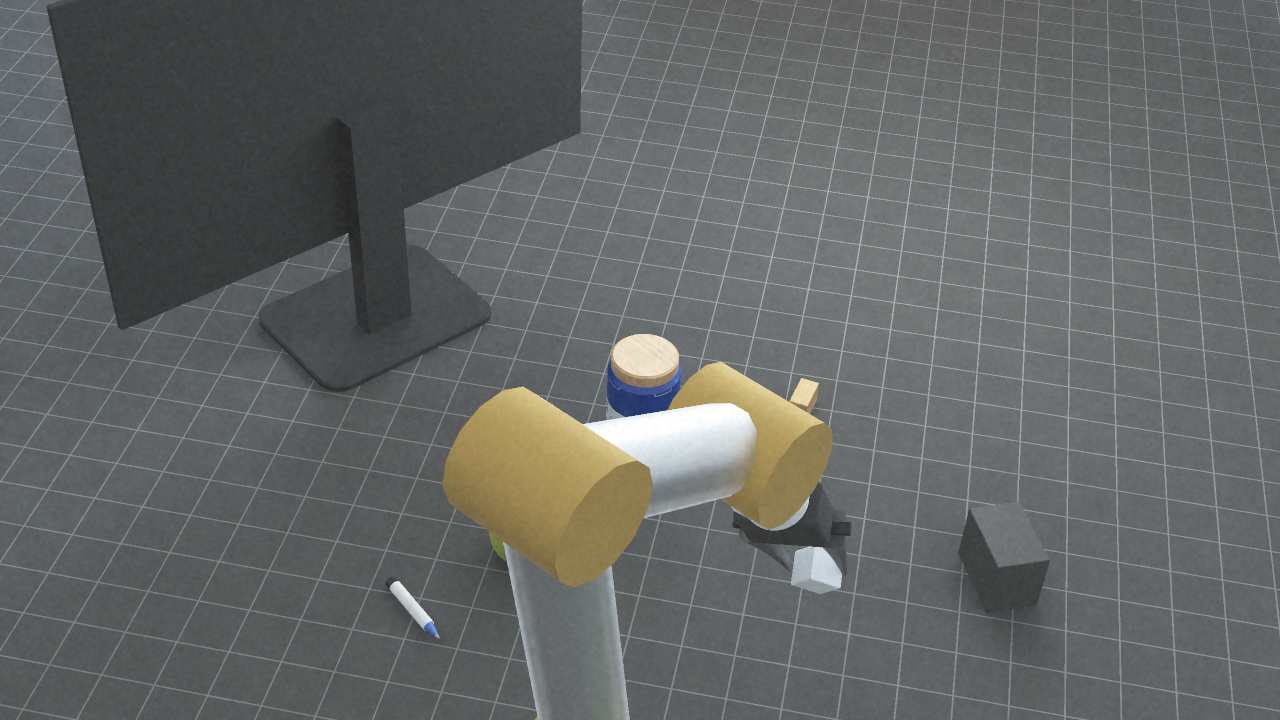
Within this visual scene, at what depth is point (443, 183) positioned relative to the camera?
181.8 cm

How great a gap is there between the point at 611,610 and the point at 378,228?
0.770 meters

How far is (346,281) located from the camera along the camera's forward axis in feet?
6.231

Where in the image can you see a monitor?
(306, 151)

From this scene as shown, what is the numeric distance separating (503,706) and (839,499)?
41.7 centimetres

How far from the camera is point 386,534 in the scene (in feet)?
5.333

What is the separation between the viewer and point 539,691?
1.146 metres

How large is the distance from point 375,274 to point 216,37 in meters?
0.348

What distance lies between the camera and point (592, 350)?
1.841 meters

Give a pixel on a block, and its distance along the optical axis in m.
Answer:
(805, 395), 1.759 m

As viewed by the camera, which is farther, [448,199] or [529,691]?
[448,199]

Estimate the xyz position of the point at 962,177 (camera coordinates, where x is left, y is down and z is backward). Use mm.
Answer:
(-410, -232, -2117)

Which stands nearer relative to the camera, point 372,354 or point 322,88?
point 322,88

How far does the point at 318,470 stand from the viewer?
168.7cm

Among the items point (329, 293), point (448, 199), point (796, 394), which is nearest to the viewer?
point (796, 394)

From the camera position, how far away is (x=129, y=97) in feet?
4.908

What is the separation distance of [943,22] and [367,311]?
1.043m

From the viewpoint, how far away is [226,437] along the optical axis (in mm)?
1718

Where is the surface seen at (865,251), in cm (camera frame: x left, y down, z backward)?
(-27.0, -13.0, -199.4)
